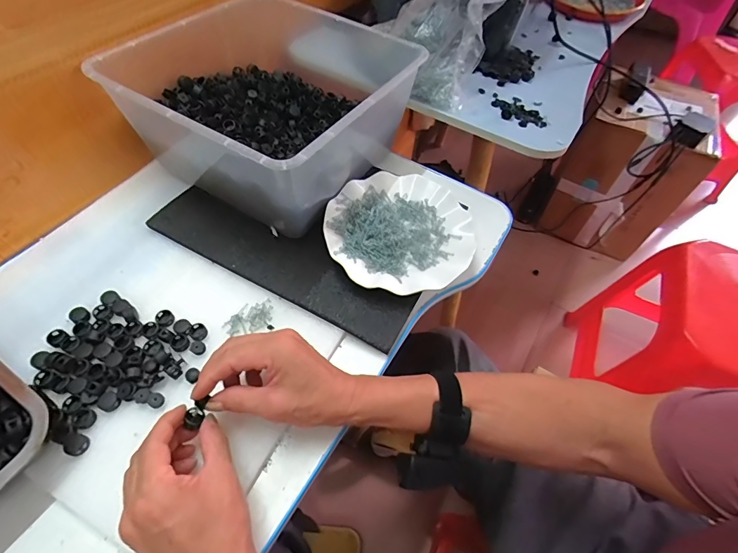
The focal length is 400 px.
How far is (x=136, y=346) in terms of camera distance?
410mm

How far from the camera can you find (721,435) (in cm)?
27.2

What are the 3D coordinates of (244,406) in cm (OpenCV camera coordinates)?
(-10.5, 10.9, 33.9)

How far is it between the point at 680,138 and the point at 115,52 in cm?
117.1

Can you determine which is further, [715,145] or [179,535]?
[715,145]

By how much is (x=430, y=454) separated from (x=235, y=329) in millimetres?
235

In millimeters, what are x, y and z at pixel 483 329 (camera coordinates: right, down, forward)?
(416, 189, 1422)

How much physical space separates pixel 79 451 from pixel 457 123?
0.584 metres

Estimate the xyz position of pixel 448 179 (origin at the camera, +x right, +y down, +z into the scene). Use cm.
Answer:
(12.2, -15.0, 60.0)

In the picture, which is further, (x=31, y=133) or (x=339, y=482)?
(x=339, y=482)

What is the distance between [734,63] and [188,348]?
1719mm

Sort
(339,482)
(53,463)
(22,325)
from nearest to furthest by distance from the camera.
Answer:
(53,463)
(22,325)
(339,482)

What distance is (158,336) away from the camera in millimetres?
418

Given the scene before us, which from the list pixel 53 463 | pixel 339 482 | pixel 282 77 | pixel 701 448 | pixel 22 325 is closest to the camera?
pixel 701 448

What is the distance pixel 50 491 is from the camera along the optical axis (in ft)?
1.137

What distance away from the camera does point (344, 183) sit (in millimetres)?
523

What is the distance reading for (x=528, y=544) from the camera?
0.456 metres

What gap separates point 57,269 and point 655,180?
4.268 ft

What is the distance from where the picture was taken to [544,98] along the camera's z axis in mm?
605

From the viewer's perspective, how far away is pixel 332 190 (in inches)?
19.98

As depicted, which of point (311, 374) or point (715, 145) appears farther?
point (715, 145)

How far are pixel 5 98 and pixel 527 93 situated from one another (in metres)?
0.671

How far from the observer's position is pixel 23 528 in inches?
13.22
